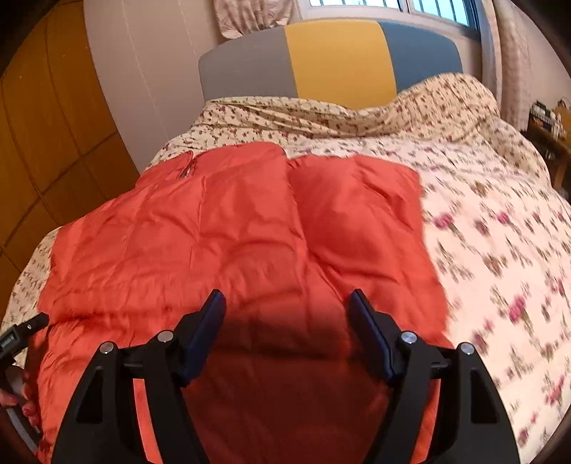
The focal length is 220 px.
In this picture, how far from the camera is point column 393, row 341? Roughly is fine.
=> It's about 7 centimetres away.
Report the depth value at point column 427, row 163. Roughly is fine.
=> It's about 37 centimetres away.
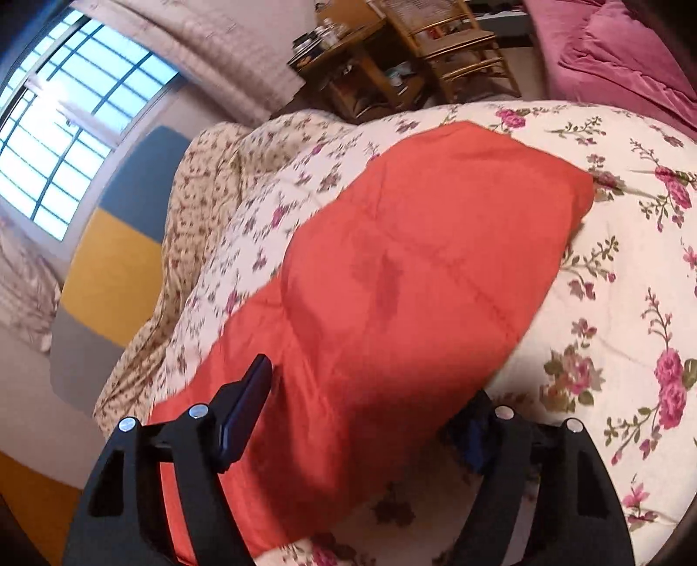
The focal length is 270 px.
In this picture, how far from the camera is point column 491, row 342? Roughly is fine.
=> It's about 8 centimetres away.
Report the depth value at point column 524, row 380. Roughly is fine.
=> It's about 8 centimetres away.
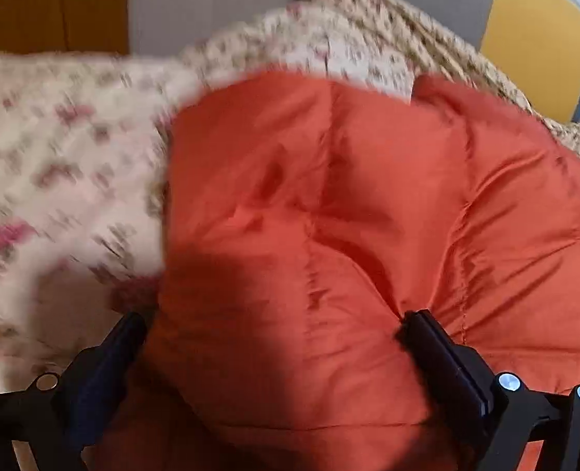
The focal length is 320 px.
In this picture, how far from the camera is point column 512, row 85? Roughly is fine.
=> It's about 59 centimetres away.
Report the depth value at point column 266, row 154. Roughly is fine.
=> It's about 11 centimetres away.
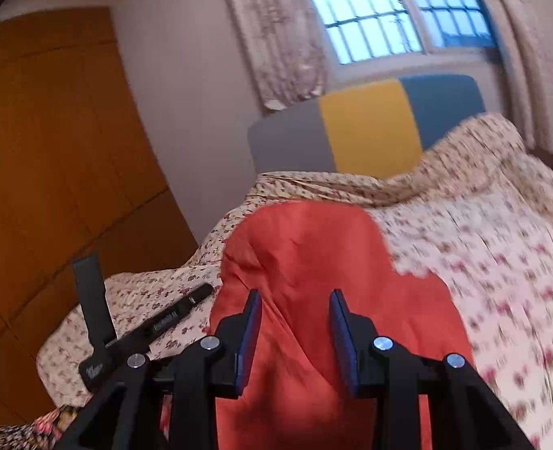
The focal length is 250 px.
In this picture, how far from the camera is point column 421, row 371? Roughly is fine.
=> It's about 6 centimetres away.
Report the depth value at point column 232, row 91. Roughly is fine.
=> It's about 134 centimetres away.
